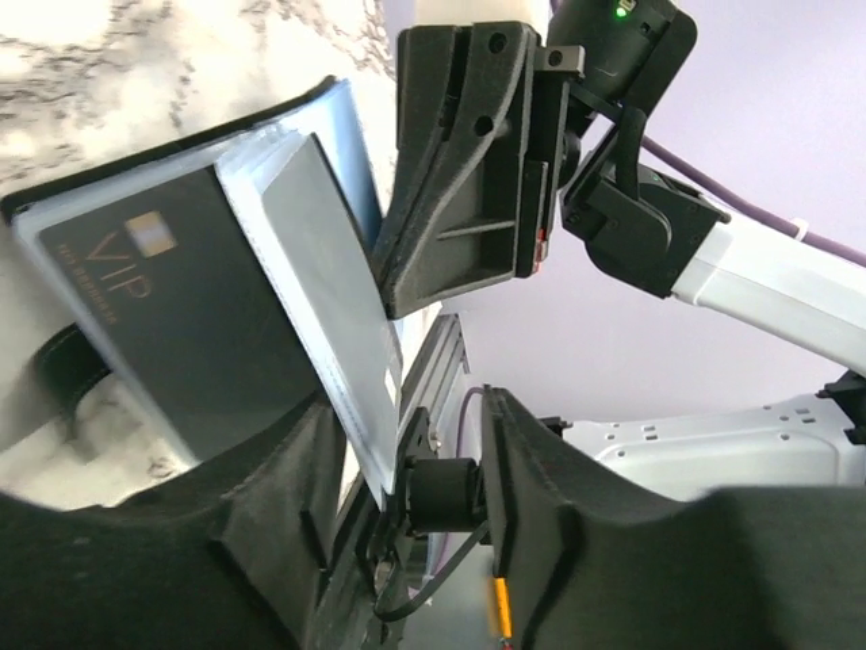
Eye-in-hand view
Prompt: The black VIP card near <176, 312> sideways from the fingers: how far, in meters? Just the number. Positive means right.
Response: -0.061

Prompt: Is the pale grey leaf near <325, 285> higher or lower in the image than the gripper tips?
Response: higher

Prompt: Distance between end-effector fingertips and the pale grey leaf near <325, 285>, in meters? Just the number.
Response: 0.040

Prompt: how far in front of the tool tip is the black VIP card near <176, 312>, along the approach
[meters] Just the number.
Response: 0.011

